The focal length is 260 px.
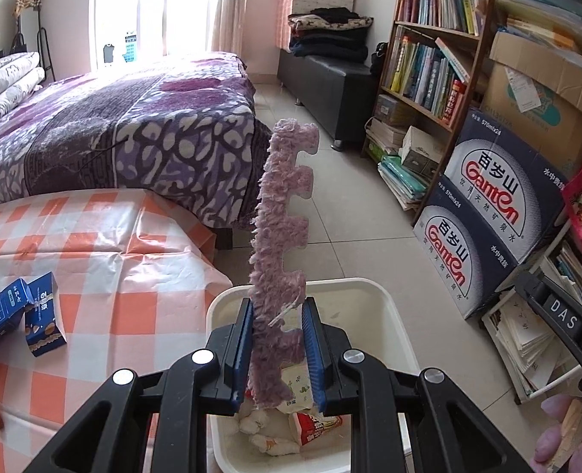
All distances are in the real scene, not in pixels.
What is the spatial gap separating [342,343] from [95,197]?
0.485 metres

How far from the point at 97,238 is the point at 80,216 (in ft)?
0.267

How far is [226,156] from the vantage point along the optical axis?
453mm

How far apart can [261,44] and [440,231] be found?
2.168 metres

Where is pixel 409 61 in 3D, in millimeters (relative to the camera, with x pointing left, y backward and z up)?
(-460, -769, 665)

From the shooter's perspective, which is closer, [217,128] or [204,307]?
[204,307]

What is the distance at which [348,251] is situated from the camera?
0.742 metres

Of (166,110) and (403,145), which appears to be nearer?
(166,110)

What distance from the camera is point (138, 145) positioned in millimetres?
417

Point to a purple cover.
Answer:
(112, 130)

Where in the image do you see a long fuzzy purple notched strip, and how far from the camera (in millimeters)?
(282, 233), 126 millimeters

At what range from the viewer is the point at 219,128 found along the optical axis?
1.472 feet

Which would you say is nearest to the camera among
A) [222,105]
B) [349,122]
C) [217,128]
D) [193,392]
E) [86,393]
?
[193,392]

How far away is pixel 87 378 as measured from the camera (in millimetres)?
182

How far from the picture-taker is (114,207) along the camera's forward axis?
14.59 inches

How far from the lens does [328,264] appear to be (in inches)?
27.35

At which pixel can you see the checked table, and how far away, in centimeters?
[112,267], 28.5 centimeters

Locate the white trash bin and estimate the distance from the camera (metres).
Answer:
(391,302), 0.308 metres

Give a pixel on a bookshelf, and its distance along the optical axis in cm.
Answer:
(425,66), 71.4 cm

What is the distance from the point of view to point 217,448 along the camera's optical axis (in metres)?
0.168

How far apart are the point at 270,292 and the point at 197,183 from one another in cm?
39.3

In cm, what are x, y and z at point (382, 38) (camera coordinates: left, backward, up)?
(-56.2, -117.7, 117.9)
